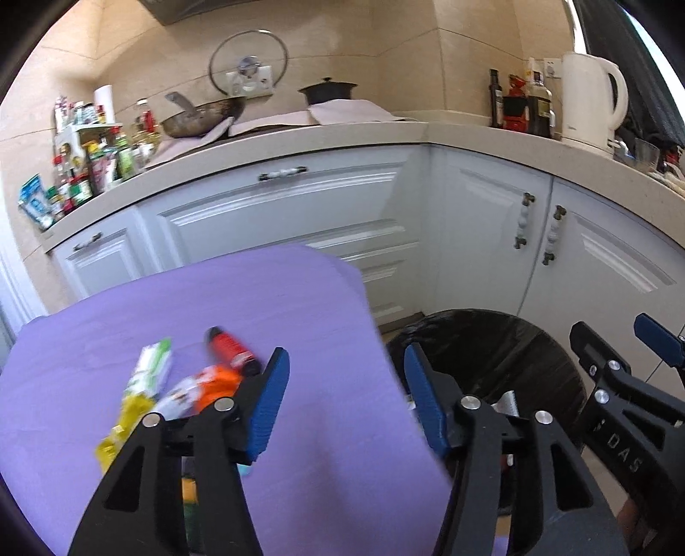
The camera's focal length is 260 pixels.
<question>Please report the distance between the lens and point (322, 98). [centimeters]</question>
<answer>69.7cm</answer>
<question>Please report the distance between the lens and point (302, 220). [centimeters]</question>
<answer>66.2cm</answer>
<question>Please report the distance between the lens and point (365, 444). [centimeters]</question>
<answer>14.5cm</answer>
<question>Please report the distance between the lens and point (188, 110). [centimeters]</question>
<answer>49.7cm</answer>
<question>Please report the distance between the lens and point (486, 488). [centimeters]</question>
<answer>4.1cm</answer>
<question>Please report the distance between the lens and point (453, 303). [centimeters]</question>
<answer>76.6cm</answer>
